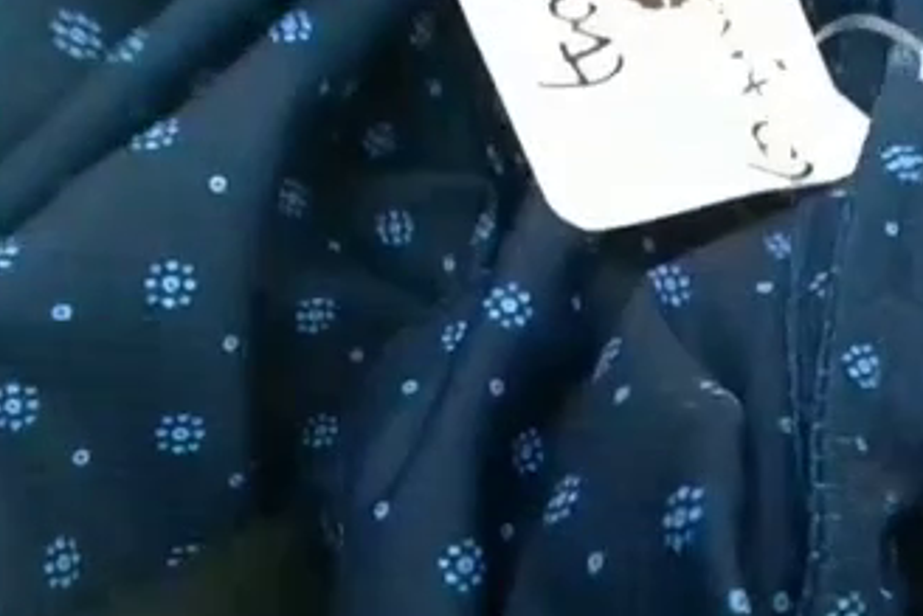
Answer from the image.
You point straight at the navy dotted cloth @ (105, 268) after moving five centimetres left and four centimetres up.
